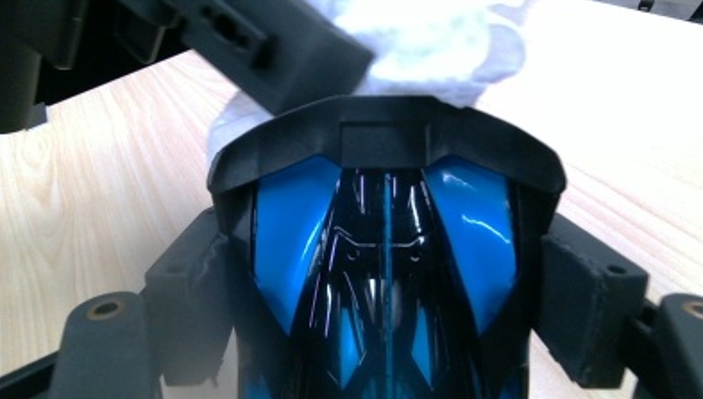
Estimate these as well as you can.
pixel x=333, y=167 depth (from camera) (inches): 3
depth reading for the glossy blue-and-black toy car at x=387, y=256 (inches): 3
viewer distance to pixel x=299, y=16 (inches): 3
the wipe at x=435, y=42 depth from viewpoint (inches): 3
